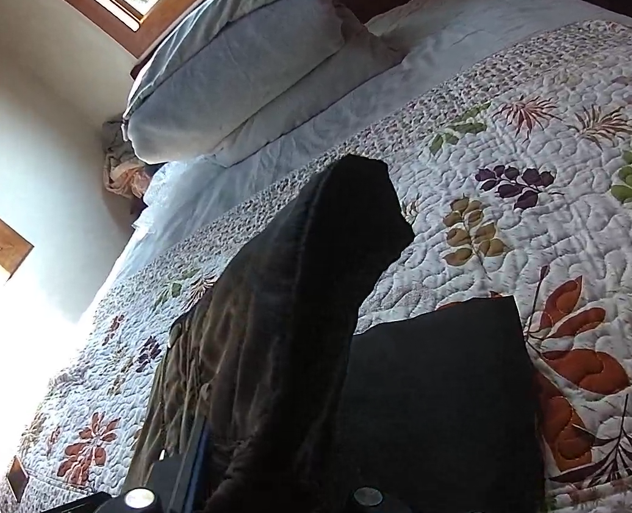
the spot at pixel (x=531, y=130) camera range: 14in
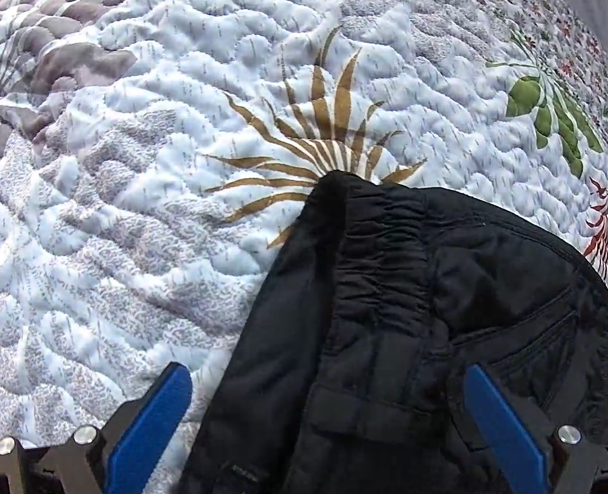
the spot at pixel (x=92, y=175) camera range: 8in
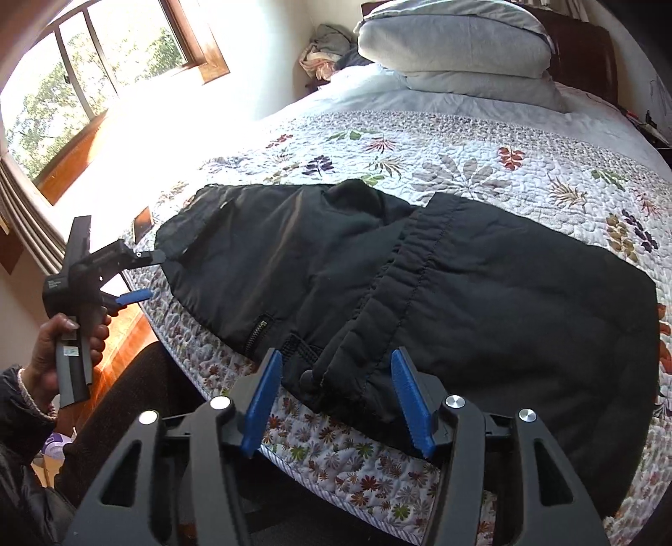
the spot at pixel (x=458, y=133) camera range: 19in
